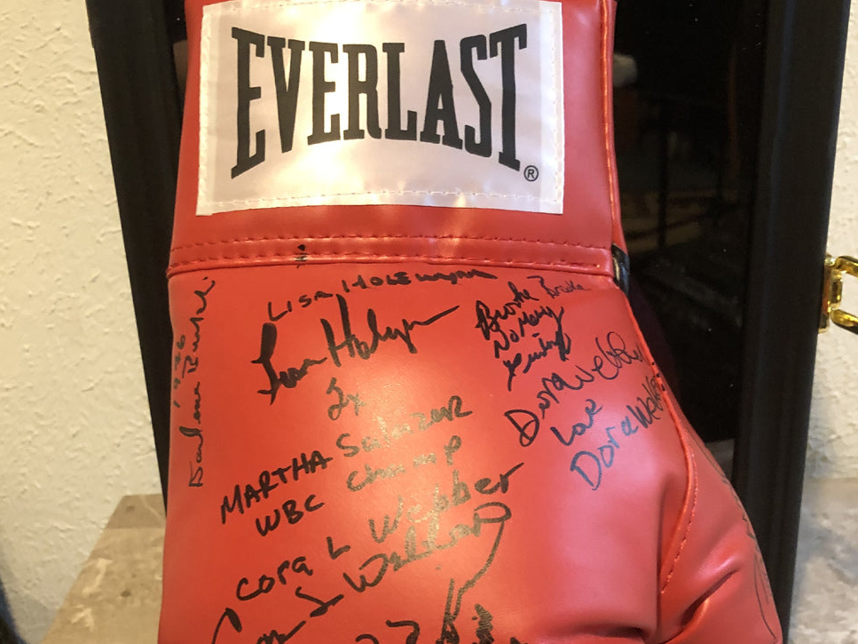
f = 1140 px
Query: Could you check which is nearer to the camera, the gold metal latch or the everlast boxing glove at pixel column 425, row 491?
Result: everlast boxing glove
